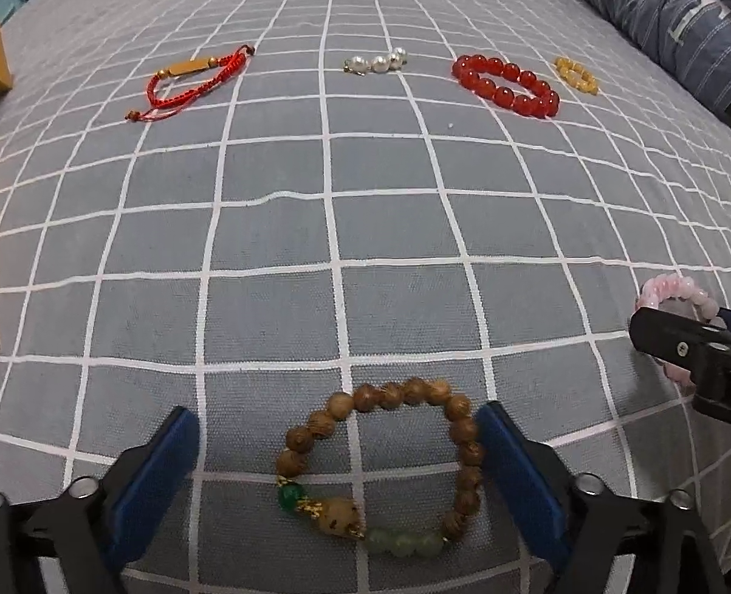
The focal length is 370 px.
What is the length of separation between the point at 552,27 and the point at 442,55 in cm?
30.5

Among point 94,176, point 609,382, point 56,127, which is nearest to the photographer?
point 609,382

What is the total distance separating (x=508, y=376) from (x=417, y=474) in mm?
46

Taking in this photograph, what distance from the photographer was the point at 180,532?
8.4cm

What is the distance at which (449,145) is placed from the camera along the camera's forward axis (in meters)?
0.18

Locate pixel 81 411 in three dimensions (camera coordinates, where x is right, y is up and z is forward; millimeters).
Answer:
(-99, -40, 99)

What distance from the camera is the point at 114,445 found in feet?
0.31

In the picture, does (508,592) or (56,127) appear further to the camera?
(56,127)

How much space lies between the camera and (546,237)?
15.4 centimetres

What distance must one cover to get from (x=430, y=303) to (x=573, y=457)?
76 mm

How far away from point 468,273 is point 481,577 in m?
0.11

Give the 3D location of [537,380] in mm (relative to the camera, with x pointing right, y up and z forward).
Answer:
(61, -29, 120)

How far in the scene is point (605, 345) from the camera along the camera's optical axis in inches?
5.16

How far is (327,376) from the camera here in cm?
11.5

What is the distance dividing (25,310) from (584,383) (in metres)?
0.24

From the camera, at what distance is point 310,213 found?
147mm

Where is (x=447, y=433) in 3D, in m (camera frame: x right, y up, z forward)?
(0.026, -0.041, 0.107)

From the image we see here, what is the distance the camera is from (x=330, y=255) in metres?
0.14

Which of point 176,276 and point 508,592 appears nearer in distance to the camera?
point 508,592

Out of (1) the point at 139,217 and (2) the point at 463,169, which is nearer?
(1) the point at 139,217

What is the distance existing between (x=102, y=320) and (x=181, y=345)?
3.9 centimetres

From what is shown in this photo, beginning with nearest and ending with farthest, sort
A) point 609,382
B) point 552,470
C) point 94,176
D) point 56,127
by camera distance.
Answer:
point 552,470
point 609,382
point 94,176
point 56,127

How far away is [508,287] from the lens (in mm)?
138
